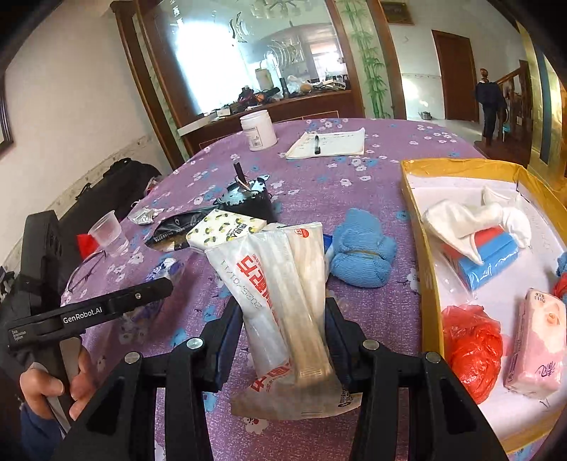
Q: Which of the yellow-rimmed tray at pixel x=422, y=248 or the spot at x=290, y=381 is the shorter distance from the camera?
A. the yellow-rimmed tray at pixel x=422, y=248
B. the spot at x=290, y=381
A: B. the spot at x=290, y=381
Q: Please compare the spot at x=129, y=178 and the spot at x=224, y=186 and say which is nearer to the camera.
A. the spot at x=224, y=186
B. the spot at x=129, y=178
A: A. the spot at x=224, y=186
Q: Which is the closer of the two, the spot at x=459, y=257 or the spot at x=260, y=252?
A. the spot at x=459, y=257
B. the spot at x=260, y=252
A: B. the spot at x=260, y=252
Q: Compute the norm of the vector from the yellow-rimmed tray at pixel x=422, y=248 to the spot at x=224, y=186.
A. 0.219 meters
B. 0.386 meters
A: B. 0.386 meters
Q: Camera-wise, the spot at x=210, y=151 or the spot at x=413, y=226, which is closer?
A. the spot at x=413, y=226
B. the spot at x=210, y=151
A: A. the spot at x=413, y=226
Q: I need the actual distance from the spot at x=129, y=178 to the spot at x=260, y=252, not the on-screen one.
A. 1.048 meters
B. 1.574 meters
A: B. 1.574 meters
